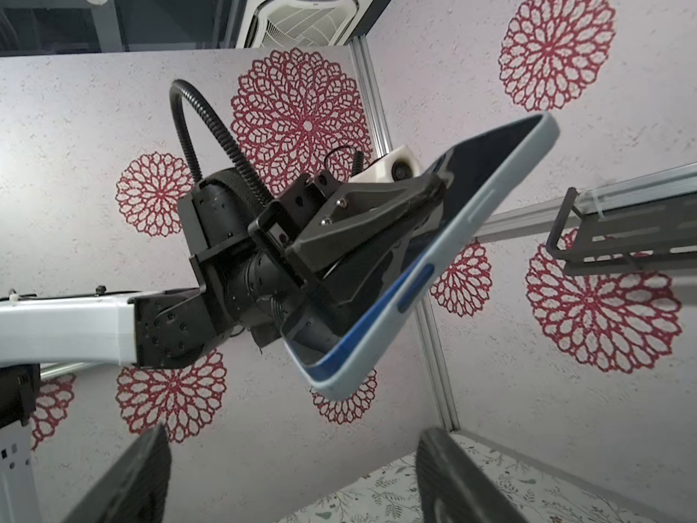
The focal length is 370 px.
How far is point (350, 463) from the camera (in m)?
0.821
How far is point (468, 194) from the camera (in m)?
0.153
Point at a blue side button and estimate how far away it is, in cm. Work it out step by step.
Location: (424, 274)
Endpoints: (398, 310), (430, 264)
Size in pixels = √((430 − 398)² + (310 − 264)²) = 56 px
Real size ≈ 2.0 cm
Depth = focal length × real size ÷ size in pixels = 370 × 2.0 ÷ 56 = 13.2 cm
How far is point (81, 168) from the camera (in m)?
0.734
